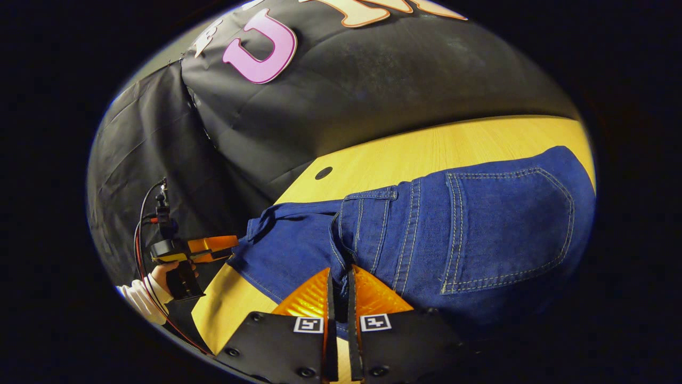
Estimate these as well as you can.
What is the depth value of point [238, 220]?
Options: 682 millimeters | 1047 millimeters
682 millimeters
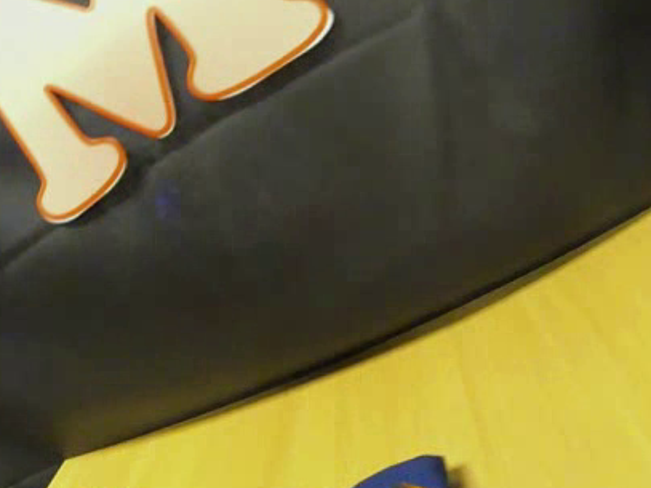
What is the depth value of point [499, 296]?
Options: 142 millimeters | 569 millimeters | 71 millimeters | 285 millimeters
569 millimeters
